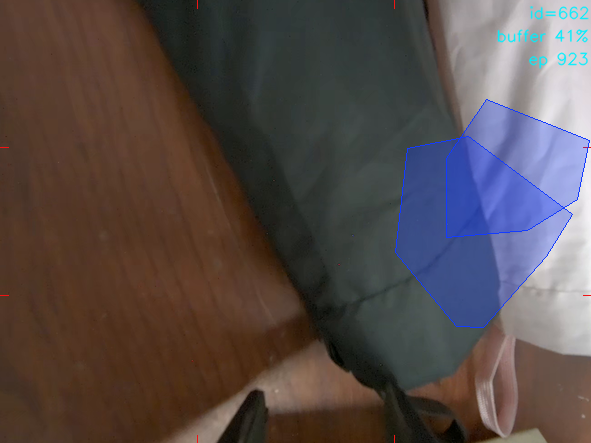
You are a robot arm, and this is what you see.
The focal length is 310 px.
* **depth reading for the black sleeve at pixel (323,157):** 7.1 cm
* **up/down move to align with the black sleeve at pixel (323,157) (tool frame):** Up: 6.9 cm
